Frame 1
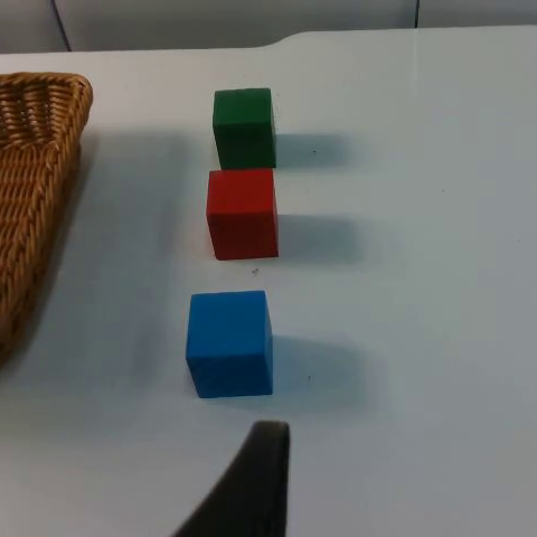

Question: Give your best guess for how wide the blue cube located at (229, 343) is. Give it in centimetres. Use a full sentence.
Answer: Measured across, the blue cube located at (229, 343) comes to 5.2 centimeters.

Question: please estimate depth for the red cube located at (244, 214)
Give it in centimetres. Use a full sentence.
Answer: The depth of the red cube located at (244, 214) is 49.3 centimeters.

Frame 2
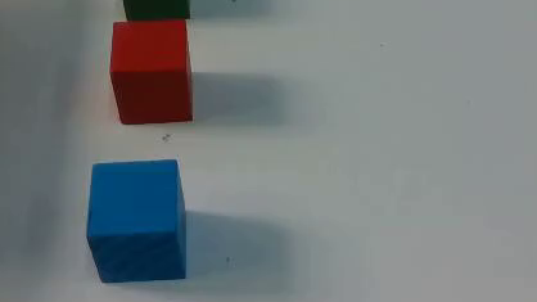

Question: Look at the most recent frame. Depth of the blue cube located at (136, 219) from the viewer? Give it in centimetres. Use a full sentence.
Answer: The camera's distance to the blue cube located at (136, 219) comes out to 41.6 centimeters.

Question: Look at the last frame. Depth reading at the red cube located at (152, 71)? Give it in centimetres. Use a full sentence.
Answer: Looking through the camera, the red cube located at (152, 71) is about 49.3 centimeters away.

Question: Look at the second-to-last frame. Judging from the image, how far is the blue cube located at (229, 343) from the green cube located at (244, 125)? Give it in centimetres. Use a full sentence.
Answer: The estimated distance from the green cube located at (244, 125) to the blue cube located at (229, 343) is 22.6 centimeters.

